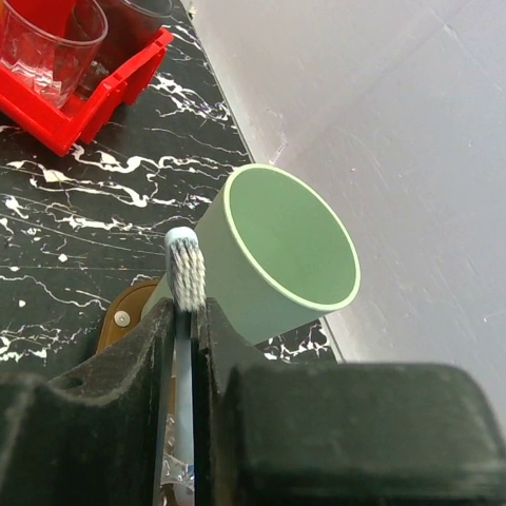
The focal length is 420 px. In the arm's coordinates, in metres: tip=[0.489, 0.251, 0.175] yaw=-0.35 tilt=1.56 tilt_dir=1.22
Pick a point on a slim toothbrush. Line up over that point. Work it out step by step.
Slim toothbrush: at (186, 268)
Going straight down, the gripper lands at: (57, 421)
Error right in the image ≈ -0.014 m (measured in the arm's xy plane; from this camera angle, the point appears right of the landing spot)
Error up in the image ≈ -0.007 m (measured in the arm's xy plane; from this camera angle, the point appears above the landing spot)
Image right, in the arm's axes = (cos(yaw), sin(yaw)) = (cos(-0.35), sin(-0.35)) = (0.939, -0.343)
Image up, in the arm's axes = (-sin(yaw), cos(yaw)) = (0.343, 0.939)
Move = error right · image right + error up · image up = -0.014 · (0.939, -0.343) + (-0.007) · (0.343, 0.939) = (-0.016, -0.002) m
New position = tip + move = (0.489, 0.251) + (-0.016, -0.002) = (0.473, 0.249) m
Length of the move = √((-0.016)² + (-0.002)²) = 0.016 m
Lined up before the move (within 0.02 m)? 0.016 < 0.02, so yes
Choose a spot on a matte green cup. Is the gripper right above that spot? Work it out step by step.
Matte green cup: at (279, 252)
Going straight down, the gripper lands at: (57, 421)
Error right in the image ≈ 0.084 m
Error up in the image ≈ 0.082 m
Image right, in the arm's axes = (cos(yaw), sin(yaw)) = (cos(-0.35), sin(-0.35)) = (0.939, -0.343)
Image up, in the arm's axes = (-sin(yaw), cos(yaw)) = (0.343, 0.939)
Move = error right · image right + error up · image up = 0.084 · (0.939, -0.343) + 0.082 · (0.343, 0.939) = (0.107, 0.048) m
New position = tip + move = (0.489, 0.251) + (0.107, 0.048) = (0.596, 0.299) m
Length of the move = √(0.107² + 0.048²) = 0.117 m
Lined up (within 0.02 m)? 0.117 ≥ 0.02, so no
